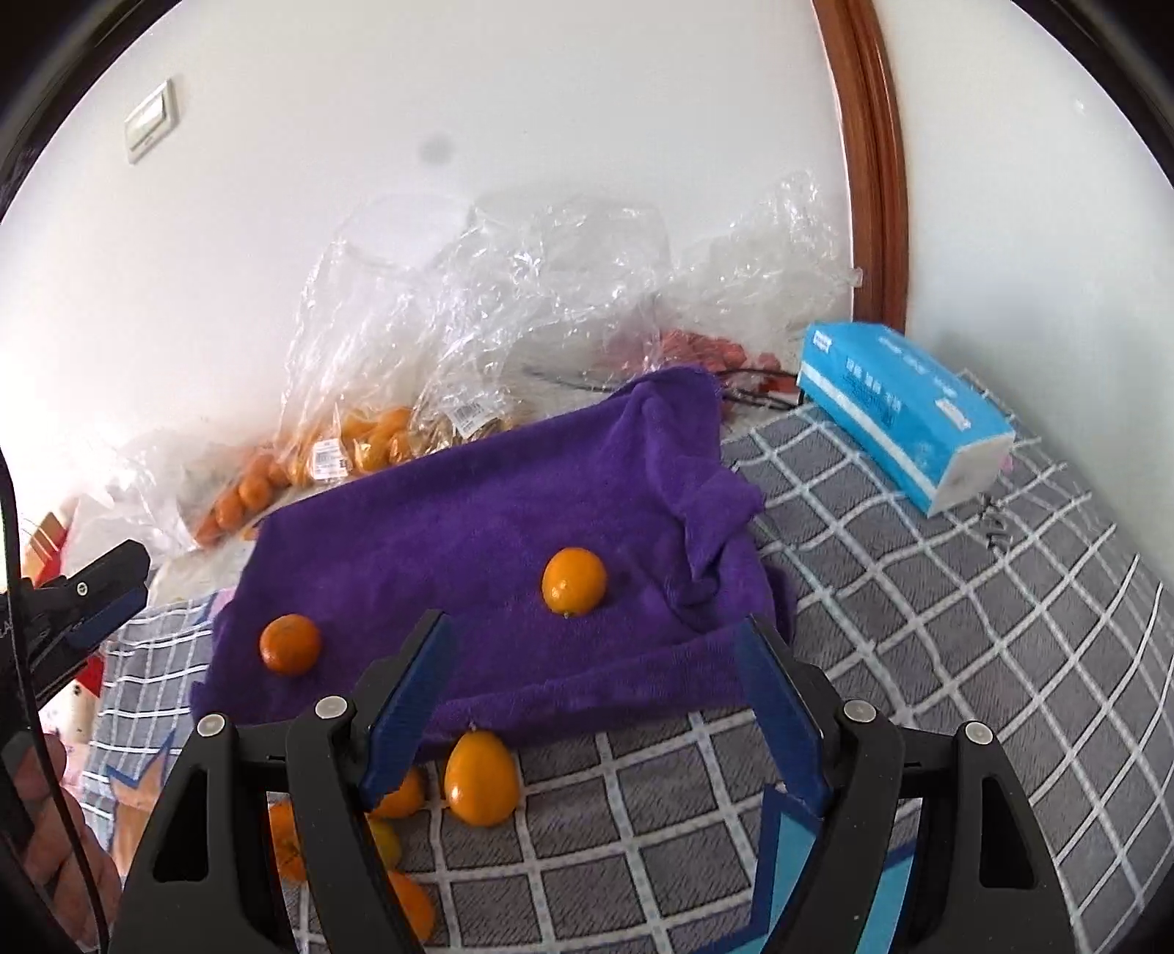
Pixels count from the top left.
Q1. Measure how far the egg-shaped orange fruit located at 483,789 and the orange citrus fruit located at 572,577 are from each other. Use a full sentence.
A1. The orange citrus fruit located at 572,577 lies at a distance from the egg-shaped orange fruit located at 483,789 of about 109 mm.

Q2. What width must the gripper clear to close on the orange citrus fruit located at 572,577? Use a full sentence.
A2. The estimated width of the orange citrus fruit located at 572,577 is 32 mm.

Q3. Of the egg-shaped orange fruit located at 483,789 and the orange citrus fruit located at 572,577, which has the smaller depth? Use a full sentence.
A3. For the egg-shaped orange fruit located at 483,789 versus the orange citrus fruit located at 572,577, closer to the camera is the egg-shaped orange fruit.

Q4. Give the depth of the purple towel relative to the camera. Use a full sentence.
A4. Relative to the camera, the purple towel sits at a depth of 299 mm.

